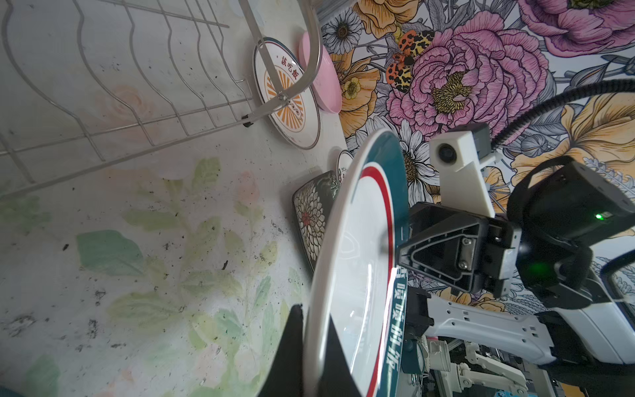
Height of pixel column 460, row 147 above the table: 25.2 centimeters
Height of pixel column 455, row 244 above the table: 23.0 centimeters
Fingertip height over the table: 17.5 centimeters
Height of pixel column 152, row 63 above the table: 0.0 centimeters
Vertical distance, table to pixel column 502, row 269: 26.0 centimeters
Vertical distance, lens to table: 23.4 centimeters
